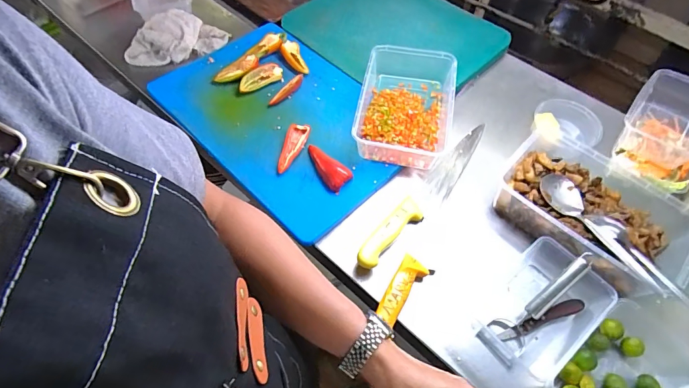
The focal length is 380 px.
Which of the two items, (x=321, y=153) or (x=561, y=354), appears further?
(x=321, y=153)

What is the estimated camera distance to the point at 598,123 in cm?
70.3

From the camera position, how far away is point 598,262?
1.704ft

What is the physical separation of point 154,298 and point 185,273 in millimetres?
26

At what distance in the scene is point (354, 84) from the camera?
0.729m

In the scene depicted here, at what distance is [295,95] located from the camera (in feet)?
2.323

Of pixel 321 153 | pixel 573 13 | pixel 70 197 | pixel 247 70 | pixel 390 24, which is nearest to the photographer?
pixel 70 197

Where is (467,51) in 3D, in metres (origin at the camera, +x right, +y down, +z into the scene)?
(0.246, -0.284, 0.766)

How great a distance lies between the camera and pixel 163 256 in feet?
0.665

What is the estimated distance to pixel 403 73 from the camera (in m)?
0.723

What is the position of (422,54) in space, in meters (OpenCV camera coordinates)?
(0.139, -0.249, 0.683)

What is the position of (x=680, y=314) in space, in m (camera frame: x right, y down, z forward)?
(0.465, 0.166, 0.530)

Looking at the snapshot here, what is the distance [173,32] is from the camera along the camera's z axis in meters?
0.739

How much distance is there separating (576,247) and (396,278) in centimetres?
25.4

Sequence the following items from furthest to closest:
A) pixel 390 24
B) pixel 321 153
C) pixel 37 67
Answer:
pixel 390 24, pixel 321 153, pixel 37 67

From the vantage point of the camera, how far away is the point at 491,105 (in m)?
0.748

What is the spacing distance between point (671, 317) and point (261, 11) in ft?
3.053

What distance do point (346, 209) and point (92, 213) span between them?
43.4 centimetres

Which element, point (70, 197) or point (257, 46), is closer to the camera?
point (70, 197)

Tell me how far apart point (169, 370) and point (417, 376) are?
21.0cm

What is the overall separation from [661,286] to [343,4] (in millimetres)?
765

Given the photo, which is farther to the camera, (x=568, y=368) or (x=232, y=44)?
(x=232, y=44)

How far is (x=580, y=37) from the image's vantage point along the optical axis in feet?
7.148
